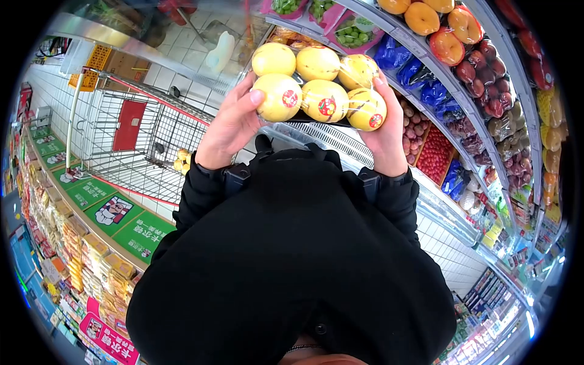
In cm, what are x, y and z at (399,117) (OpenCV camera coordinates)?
(15.3, -9.2, 21.5)

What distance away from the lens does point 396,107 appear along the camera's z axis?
21.3 centimetres

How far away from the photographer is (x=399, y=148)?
0.779 feet

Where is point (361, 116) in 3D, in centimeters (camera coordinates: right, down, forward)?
(9.5, -8.8, 21.9)

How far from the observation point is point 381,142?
253mm

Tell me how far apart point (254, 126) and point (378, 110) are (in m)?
0.18

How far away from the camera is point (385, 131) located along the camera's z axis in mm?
231

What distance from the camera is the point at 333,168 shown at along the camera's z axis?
13.99 inches

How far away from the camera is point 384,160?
0.884 feet

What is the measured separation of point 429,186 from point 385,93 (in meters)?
1.01

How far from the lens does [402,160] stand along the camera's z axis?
0.25 m

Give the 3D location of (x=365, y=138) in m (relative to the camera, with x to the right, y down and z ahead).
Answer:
(0.122, -0.072, 0.275)

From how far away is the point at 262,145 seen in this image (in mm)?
1409

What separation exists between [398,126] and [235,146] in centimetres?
23.6

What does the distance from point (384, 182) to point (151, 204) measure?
1955 millimetres

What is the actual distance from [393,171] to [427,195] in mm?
971

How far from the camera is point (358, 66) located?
0.685 feet
